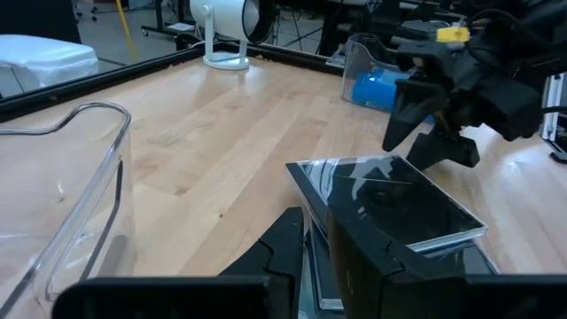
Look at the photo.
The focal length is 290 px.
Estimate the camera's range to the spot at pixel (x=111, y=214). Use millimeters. Roughly 246 mm.
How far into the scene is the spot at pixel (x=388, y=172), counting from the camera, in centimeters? 30.0 cm or so.
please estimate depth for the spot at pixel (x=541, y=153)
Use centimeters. About 46.6 cm.
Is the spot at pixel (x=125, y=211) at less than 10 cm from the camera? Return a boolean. False
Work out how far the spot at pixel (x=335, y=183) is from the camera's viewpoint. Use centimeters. 27.4 cm.
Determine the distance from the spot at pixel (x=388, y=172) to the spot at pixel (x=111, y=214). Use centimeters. Approximately 26.7 cm.
